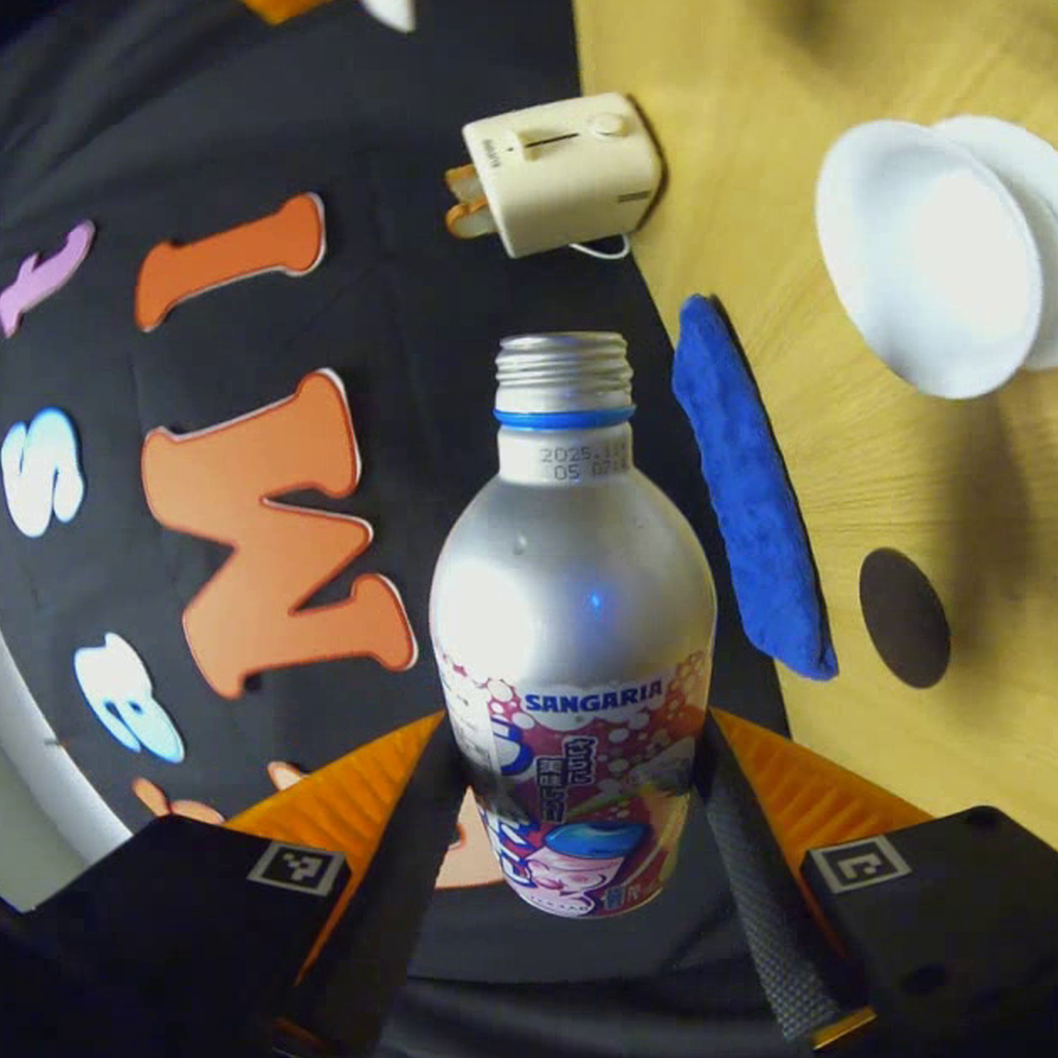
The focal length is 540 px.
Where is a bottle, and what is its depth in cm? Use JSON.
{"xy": [572, 608], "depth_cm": 9.2}
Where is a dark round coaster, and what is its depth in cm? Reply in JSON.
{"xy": [909, 624], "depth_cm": 23.6}
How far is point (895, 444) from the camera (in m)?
0.221
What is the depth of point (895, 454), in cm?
22.3
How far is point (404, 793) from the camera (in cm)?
9.5
